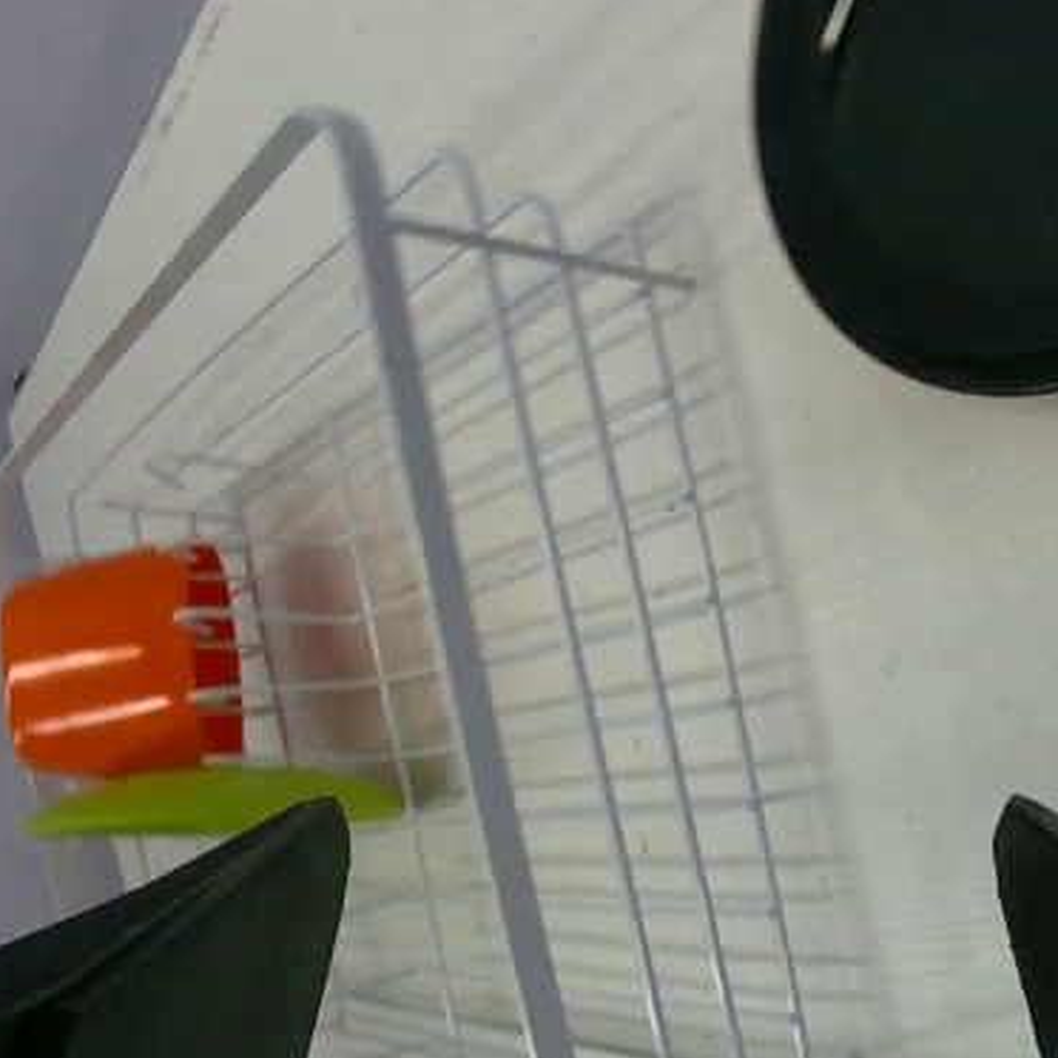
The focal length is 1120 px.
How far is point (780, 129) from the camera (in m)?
0.265
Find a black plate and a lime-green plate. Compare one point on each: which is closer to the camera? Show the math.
Black plate: pixel (1053, 155), depth ≈ 22.5 cm
Lime-green plate: pixel (191, 797), depth ≈ 40.5 cm
Depths: 22.5 < 40.5
Closer to the camera: black plate
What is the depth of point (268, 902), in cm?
12.0
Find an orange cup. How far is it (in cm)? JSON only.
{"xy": [112, 641], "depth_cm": 43.8}
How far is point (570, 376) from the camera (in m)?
0.365
